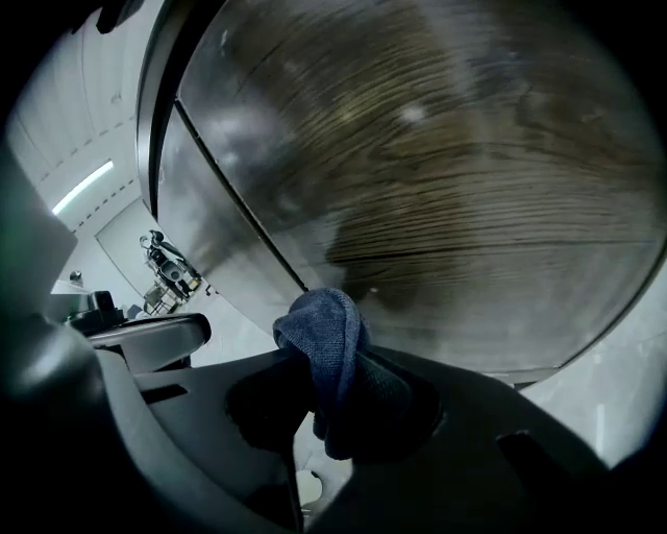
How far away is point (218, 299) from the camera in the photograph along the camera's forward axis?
1534 mm

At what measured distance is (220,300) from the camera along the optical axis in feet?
4.844

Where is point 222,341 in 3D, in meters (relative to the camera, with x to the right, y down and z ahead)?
(-0.781, 0.519, 0.904)

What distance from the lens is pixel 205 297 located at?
1.837 meters

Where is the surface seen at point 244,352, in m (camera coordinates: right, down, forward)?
(-0.501, 0.472, 0.745)

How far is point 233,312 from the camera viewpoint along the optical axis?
1140 millimetres

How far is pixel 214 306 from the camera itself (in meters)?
1.460

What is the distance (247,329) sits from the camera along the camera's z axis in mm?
892

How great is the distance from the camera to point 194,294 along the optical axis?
7.799 feet

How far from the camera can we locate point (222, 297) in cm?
151.8

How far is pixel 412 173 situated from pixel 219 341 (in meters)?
1.335

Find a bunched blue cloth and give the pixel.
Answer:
[324, 334]
